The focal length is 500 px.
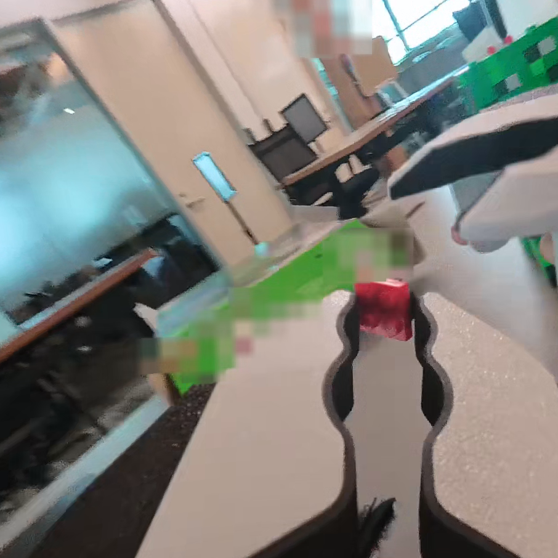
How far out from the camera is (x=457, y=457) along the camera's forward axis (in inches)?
2.82

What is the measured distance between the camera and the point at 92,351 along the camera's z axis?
13.801 ft

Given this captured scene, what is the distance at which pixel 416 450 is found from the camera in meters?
0.247

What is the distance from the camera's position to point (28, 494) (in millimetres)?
2015

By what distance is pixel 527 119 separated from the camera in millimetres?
179

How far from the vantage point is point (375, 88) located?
2.747 metres

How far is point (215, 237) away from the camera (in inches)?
178.91

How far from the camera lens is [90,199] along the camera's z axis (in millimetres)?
4151
